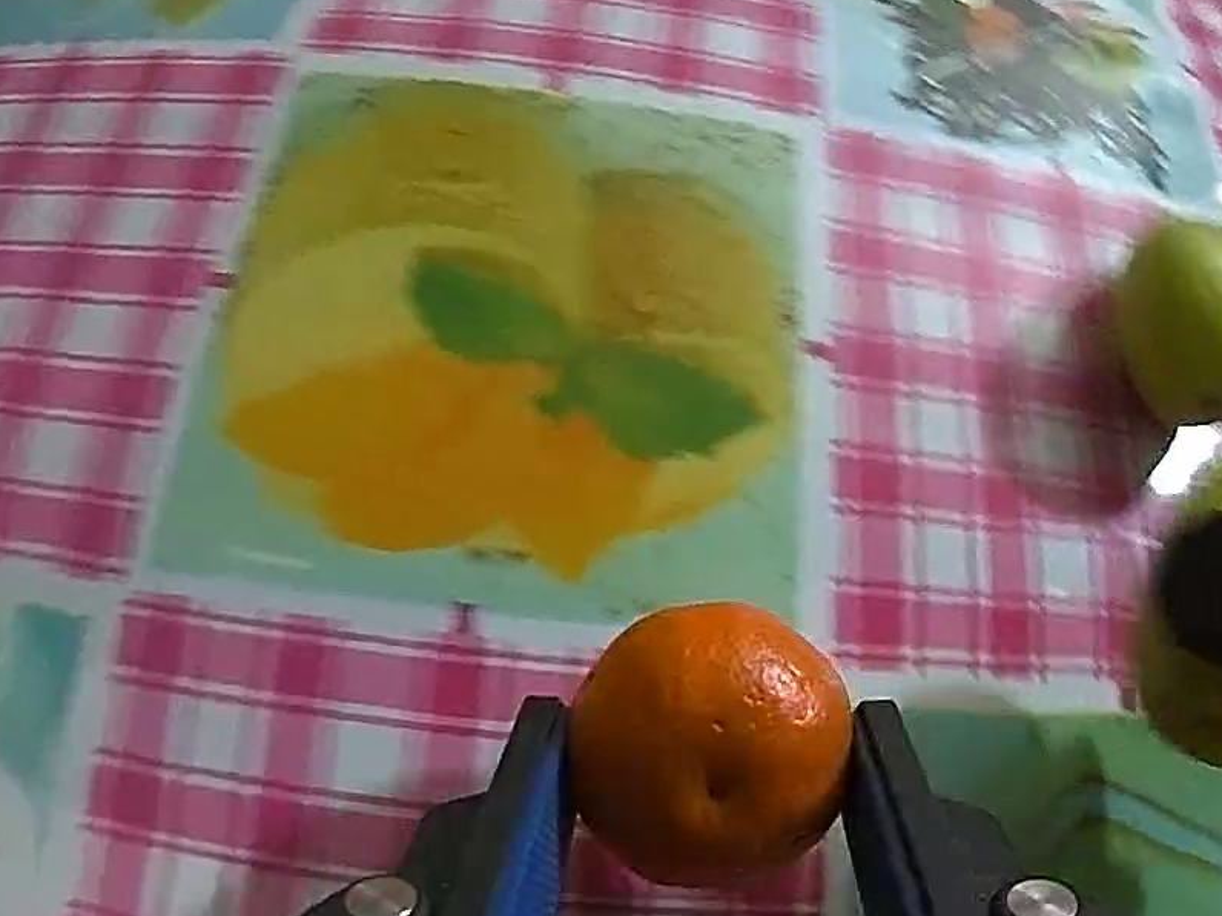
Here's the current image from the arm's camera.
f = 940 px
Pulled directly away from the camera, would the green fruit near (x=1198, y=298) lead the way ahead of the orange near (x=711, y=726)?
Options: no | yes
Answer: yes
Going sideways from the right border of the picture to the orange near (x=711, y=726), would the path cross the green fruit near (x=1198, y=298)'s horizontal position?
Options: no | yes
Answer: yes
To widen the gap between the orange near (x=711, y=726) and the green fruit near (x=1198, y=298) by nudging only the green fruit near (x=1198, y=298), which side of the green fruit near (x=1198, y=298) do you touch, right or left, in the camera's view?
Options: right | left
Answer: left
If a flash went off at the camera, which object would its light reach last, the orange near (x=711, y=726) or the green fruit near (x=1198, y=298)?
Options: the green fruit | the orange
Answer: the green fruit
